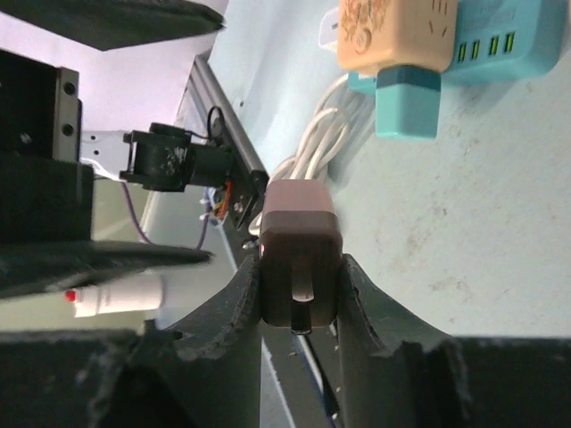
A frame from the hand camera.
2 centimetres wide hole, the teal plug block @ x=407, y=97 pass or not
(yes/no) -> no
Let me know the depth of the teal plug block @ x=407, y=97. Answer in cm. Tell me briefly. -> Maybe 24.2 centimetres.
